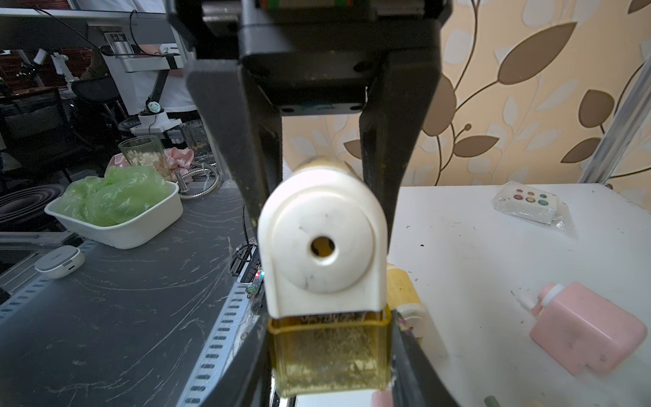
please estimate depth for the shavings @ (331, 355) The shavings @ (331, 355) lies at roughly 90 millimeters from the camera.
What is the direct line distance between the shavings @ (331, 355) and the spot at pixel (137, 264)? The shavings @ (331, 355) and the spot at pixel (137, 264) sit about 521 millimeters from each other.
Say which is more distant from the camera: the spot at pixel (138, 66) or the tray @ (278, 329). Of the spot at pixel (138, 66) and the tray @ (278, 329), the more distant from the viewpoint is the spot at pixel (138, 66).
